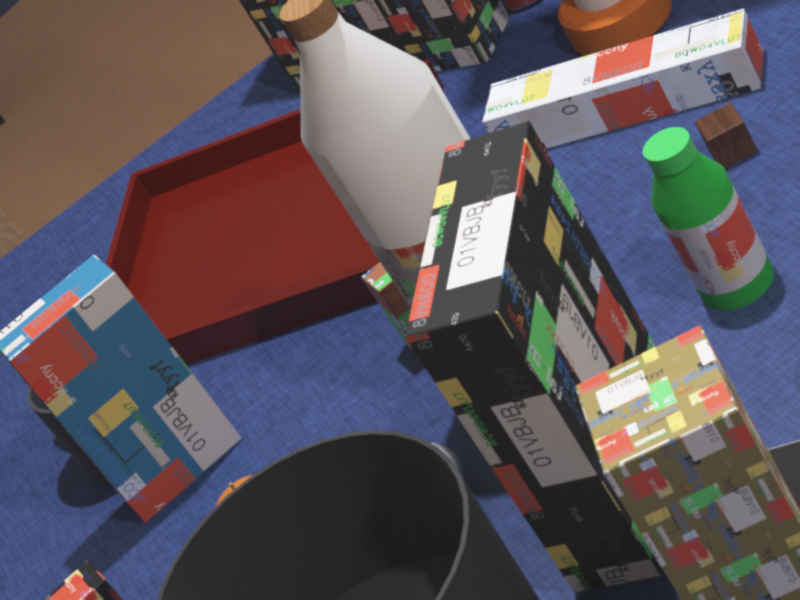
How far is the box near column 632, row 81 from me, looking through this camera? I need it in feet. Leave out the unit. 4.7
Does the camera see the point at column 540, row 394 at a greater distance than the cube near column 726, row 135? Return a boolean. False
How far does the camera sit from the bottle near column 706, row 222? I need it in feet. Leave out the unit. 4.0
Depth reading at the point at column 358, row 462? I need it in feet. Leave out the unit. 3.8
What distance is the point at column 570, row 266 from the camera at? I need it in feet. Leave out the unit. 3.7
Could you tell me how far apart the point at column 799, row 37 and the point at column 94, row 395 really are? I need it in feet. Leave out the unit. 1.9
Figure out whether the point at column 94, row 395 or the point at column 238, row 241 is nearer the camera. point at column 94, row 395
